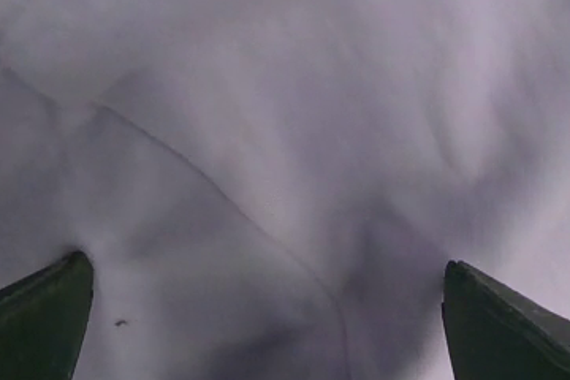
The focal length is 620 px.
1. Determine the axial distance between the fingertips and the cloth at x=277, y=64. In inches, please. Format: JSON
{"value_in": 1.3}
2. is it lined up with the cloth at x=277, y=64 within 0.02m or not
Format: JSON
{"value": false}
